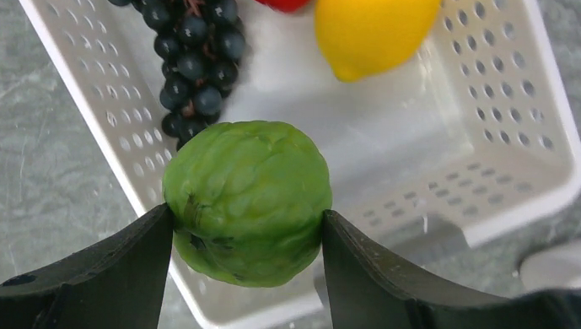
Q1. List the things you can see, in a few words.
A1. Green produce item, dark grapes, yellow fruit, part of a red item, white basket, gripper fingers, grey surface

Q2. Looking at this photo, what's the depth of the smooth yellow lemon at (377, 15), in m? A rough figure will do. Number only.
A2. 0.19

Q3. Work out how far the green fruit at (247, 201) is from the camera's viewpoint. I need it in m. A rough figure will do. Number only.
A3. 0.12

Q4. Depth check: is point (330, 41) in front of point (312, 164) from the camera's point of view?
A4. No

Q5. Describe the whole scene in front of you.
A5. My two dark gripper fingers are around a rounded green produce item, over a white basket with holes in its sides. A bunch of dark grapes, a yellow fruit and part of something red are also in view at the basket's far side. The basket sits on a mottled grey surface, with part of a white object off to the right.

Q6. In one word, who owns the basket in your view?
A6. Unknown

